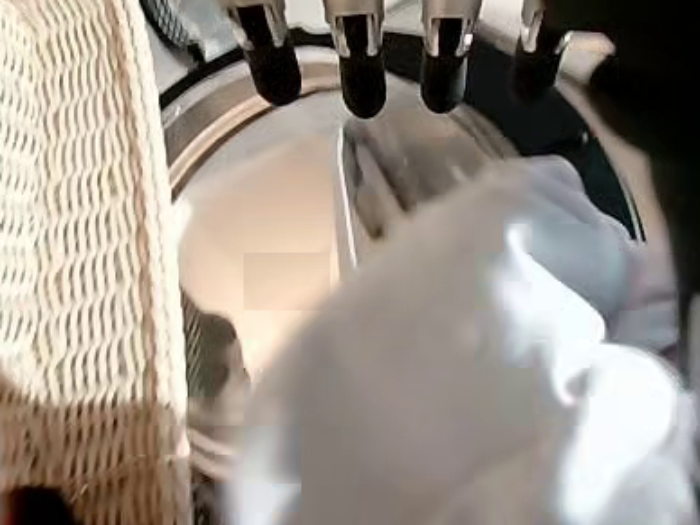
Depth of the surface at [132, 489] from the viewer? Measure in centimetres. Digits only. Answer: 25.4
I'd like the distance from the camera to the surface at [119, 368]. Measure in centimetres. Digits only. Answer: 27.7
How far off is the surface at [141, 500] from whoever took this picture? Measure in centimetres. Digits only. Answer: 25.1
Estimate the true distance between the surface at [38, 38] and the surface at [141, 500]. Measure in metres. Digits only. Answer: 0.264
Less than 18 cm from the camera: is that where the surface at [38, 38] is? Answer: No.
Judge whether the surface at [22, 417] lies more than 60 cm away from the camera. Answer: No.
